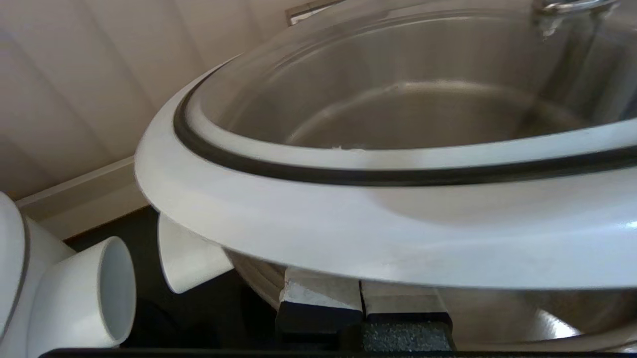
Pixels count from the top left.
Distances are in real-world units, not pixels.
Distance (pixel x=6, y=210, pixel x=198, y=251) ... 16.1 cm
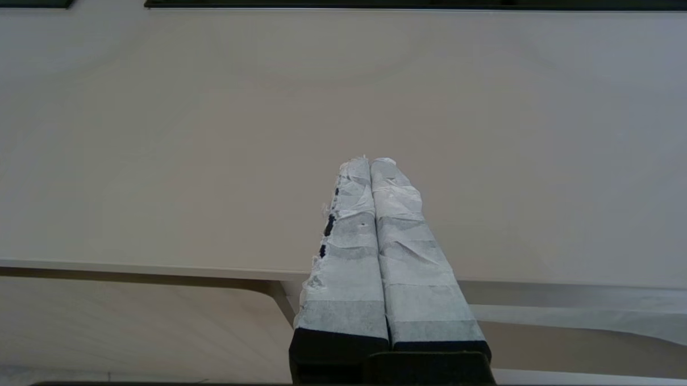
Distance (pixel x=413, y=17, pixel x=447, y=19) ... 3.4 cm
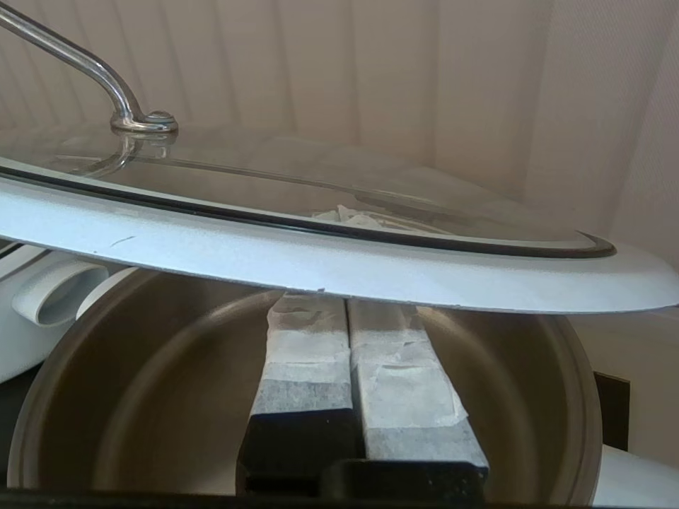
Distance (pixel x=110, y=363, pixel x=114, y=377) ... 1.2 cm
